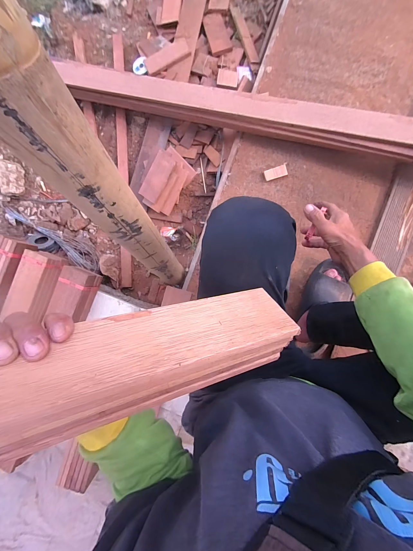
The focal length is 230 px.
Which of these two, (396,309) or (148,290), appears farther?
(148,290)

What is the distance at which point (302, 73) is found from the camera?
0.673 meters

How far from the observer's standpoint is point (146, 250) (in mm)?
436

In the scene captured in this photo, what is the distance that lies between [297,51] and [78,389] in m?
0.961

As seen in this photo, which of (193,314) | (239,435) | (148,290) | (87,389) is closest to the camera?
(87,389)

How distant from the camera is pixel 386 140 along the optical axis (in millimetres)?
557

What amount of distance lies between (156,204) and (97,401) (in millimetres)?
656

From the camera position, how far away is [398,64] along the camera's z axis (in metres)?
0.650

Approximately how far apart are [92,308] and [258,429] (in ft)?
1.593

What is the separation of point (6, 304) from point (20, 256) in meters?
0.116

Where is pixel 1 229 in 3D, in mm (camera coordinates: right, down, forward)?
(-710, -159, 798)

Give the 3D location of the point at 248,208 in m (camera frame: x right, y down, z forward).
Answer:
(0.048, -0.077, 0.264)

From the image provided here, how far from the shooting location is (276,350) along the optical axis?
0.823ft

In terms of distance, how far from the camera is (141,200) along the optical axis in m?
0.739

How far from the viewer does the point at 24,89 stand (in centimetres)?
15.2

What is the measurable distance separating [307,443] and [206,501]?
0.355 ft

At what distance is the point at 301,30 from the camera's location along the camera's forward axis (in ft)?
2.200

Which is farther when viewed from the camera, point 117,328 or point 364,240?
point 364,240

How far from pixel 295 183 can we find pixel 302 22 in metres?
0.468

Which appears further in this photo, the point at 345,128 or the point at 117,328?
the point at 345,128

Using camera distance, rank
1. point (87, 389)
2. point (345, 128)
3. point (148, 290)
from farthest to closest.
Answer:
1. point (148, 290)
2. point (345, 128)
3. point (87, 389)

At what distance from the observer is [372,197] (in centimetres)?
64.9

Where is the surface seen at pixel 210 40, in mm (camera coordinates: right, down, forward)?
(12, -755, 740)
